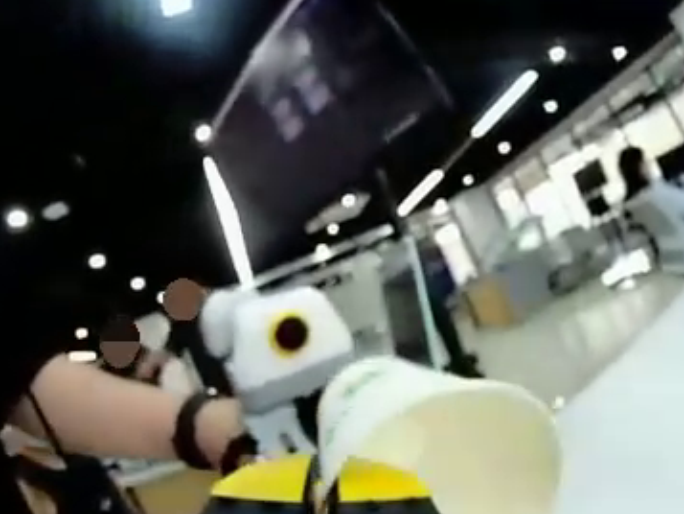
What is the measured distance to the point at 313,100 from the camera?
67.5 centimetres

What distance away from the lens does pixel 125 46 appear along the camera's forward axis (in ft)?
6.248

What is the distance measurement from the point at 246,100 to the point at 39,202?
2.952 m

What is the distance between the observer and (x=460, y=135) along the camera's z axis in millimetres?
5020

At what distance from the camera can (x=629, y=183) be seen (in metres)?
1.869

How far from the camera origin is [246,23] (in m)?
2.141

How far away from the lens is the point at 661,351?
22.96 inches

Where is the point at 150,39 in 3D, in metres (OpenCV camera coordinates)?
(-1.091, -1.294, 1.945)

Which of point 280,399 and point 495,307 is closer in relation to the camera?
point 280,399

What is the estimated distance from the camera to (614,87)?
418.8 centimetres

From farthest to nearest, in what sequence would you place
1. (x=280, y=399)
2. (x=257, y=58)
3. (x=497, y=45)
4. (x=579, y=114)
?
(x=579, y=114) > (x=497, y=45) > (x=257, y=58) > (x=280, y=399)

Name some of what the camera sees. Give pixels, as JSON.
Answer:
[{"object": "paper cup", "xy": [449, 434]}]

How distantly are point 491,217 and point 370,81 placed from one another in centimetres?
478.9

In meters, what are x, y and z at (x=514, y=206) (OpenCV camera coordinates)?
(2.200, -0.661, 4.849)

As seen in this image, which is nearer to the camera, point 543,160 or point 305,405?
point 305,405

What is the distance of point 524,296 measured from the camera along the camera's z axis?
4.666 meters

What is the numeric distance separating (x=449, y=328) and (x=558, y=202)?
15.265ft

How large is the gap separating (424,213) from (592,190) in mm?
2250
